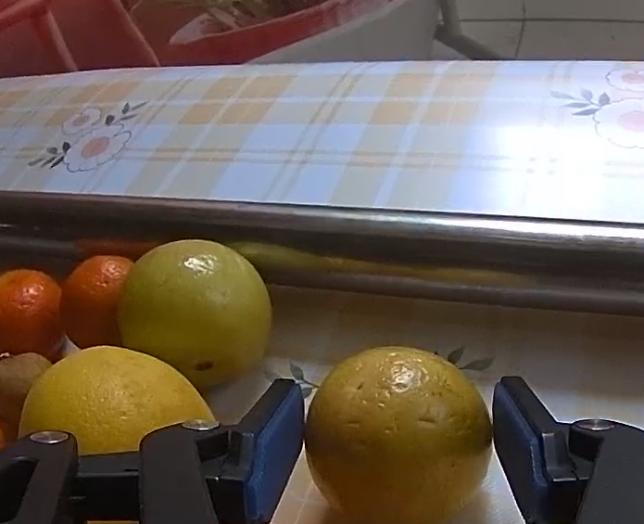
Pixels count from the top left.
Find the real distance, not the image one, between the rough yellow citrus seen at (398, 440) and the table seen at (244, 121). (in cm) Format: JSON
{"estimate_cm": 23}
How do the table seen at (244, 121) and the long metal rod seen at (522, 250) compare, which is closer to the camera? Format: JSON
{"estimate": "long metal rod"}
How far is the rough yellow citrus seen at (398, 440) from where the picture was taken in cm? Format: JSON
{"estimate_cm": 13}
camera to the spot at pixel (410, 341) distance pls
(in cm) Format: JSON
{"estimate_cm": 21}
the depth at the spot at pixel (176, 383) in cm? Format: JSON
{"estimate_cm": 17}
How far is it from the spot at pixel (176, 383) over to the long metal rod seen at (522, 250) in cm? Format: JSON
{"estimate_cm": 10}
